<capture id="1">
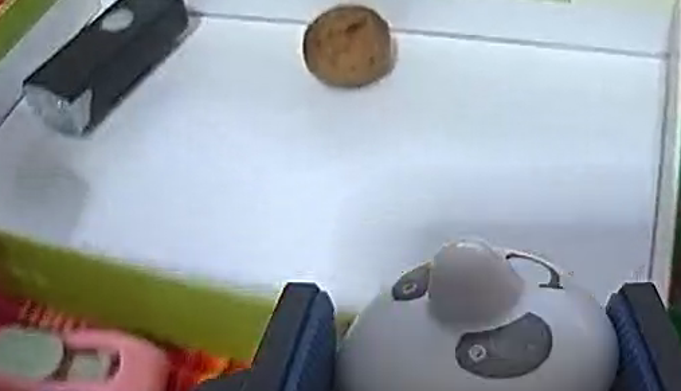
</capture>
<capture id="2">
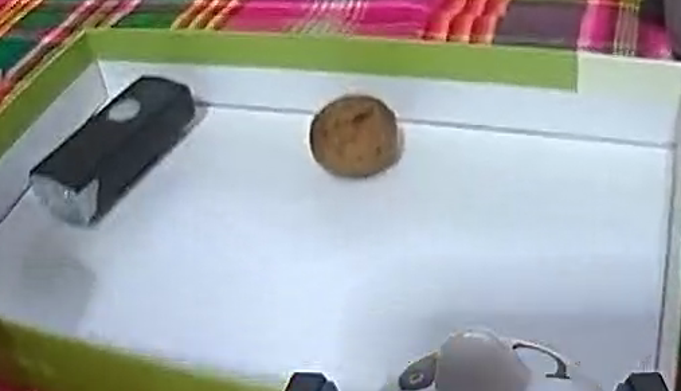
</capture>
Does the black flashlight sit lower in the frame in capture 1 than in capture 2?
No
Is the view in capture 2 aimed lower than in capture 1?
No
